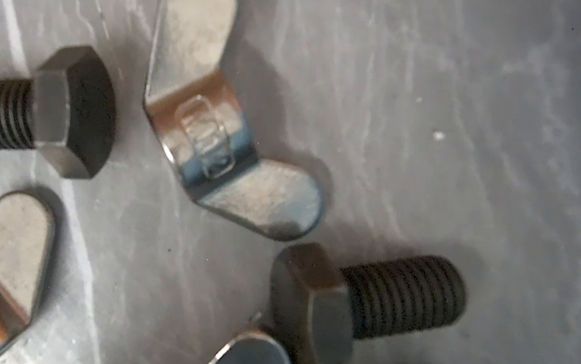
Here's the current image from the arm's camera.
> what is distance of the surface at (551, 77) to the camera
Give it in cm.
11.8 cm.
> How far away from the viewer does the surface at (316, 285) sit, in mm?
90 mm.
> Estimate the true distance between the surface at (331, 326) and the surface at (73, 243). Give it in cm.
5.8 cm.
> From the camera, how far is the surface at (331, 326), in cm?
9.0 cm.
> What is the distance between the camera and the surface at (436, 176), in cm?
11.5 cm.
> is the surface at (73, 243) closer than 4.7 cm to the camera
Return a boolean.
False
